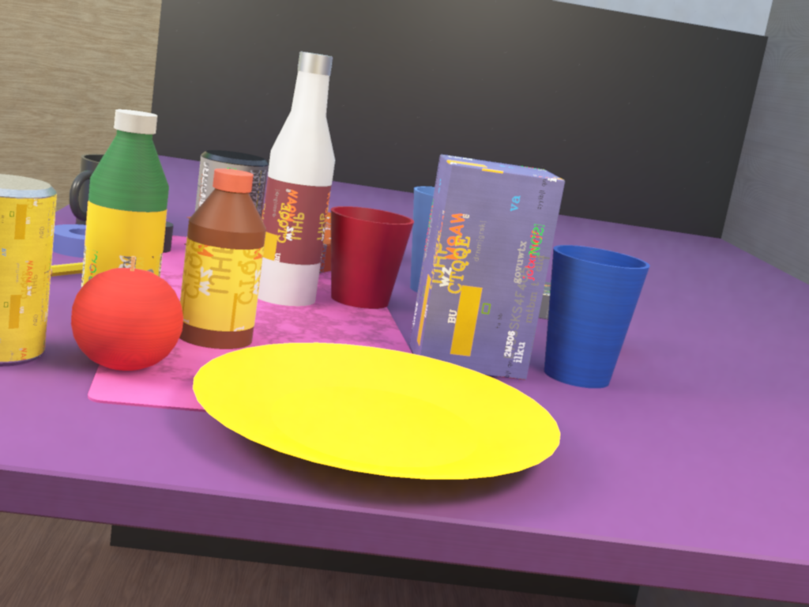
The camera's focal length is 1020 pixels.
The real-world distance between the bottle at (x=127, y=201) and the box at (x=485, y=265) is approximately twenty-eight centimetres.
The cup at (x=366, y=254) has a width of seven centimetres.
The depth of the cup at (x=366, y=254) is ninety-seven centimetres.
